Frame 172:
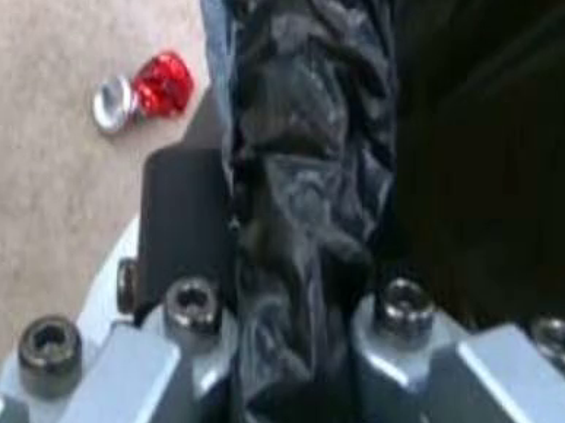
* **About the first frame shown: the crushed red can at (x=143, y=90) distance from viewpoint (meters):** 0.785
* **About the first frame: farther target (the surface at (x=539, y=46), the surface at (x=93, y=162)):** surface at (x=93, y=162)
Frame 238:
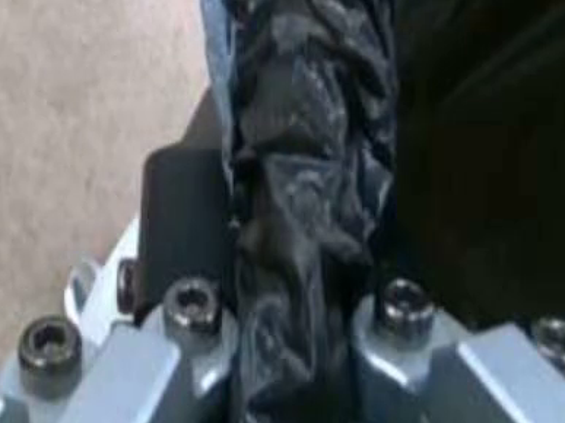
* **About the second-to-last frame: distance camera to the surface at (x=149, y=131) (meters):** 0.812
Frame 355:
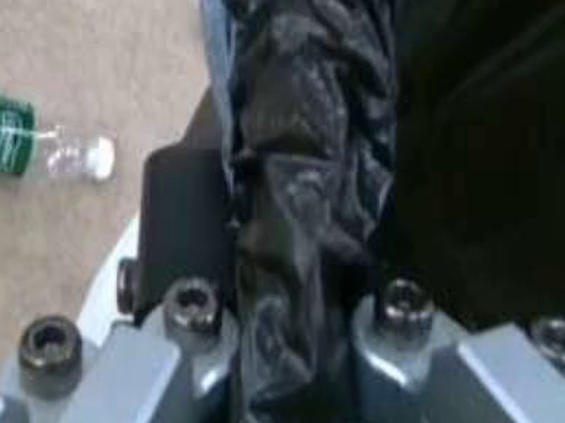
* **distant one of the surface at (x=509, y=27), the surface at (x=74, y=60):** surface at (x=74, y=60)
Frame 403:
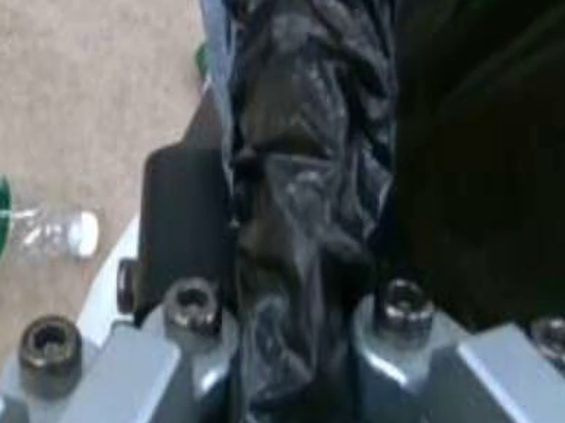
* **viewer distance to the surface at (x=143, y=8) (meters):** 0.914
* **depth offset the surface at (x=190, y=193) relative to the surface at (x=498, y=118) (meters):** -0.097
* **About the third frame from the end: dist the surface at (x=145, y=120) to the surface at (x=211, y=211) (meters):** 0.728
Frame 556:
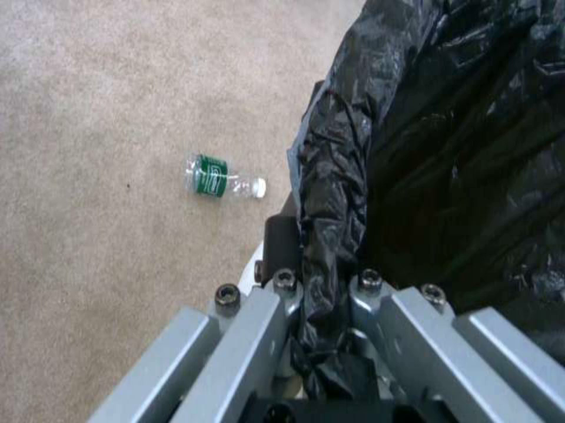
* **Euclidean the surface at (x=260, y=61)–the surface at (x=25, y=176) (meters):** 0.626
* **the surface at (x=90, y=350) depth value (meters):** 0.398
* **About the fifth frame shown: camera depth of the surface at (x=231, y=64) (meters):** 0.815
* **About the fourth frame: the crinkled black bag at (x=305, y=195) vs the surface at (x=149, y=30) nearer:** crinkled black bag at (x=305, y=195)
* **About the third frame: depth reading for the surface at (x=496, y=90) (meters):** 0.210
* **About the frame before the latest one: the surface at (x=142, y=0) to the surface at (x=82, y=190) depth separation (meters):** 0.198
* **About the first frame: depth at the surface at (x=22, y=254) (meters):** 0.658
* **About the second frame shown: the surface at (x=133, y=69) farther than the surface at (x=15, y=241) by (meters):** 0.201
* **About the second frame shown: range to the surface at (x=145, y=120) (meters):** 0.823
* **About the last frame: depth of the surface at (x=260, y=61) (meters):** 0.880
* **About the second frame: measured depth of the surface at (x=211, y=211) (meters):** 0.116
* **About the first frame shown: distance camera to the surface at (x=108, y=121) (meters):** 0.765
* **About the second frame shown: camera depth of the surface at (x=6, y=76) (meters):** 0.750
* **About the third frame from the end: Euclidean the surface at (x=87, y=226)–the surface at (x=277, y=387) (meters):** 0.641
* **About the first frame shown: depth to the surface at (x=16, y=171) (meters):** 0.698
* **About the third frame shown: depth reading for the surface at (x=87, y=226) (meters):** 0.703
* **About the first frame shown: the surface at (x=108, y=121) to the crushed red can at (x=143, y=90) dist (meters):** 0.049
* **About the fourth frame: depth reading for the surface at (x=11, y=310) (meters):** 0.617
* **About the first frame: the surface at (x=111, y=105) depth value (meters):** 0.766
